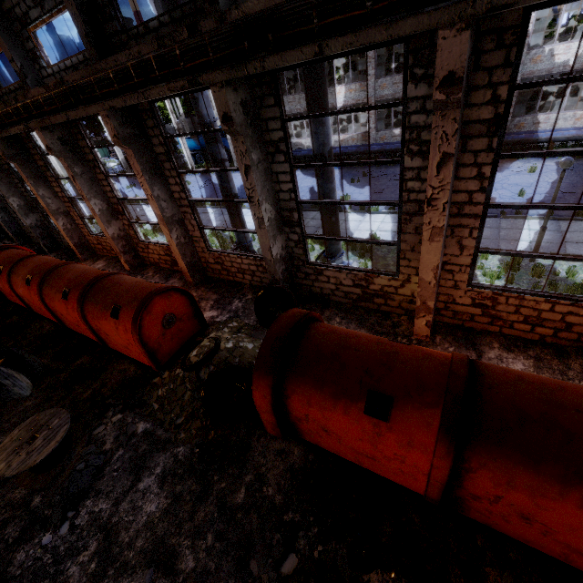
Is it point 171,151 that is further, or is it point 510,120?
point 510,120

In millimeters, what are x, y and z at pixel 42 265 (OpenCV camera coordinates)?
(-9802, -1021, 11469)

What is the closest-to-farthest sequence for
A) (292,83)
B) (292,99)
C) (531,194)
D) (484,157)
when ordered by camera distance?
(484,157), (531,194), (292,99), (292,83)

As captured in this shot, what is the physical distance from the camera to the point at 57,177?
1422 cm

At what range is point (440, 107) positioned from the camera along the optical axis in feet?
15.6

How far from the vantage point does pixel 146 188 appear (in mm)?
9867

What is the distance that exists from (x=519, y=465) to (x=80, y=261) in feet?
66.9

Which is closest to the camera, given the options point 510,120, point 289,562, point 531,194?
point 289,562

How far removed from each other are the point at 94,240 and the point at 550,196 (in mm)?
23461

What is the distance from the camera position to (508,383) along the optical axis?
14.0 feet

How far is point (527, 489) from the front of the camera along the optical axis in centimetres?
374

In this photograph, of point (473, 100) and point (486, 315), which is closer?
point (473, 100)

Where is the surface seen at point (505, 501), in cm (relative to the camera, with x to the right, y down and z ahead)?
(293, 288, 400)

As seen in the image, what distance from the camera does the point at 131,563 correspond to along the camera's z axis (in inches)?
202

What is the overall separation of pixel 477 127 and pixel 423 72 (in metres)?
1.41

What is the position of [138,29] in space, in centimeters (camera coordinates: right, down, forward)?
(-393, -671, 746)

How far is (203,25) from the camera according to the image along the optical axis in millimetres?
5660

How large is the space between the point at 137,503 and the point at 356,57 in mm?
38137

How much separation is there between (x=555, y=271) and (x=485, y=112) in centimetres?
747

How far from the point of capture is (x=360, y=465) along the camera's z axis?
18.4 feet

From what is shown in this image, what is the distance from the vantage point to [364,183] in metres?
20.0

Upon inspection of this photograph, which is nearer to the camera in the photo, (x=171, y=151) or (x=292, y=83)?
(x=171, y=151)

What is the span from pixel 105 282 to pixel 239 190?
1703 cm
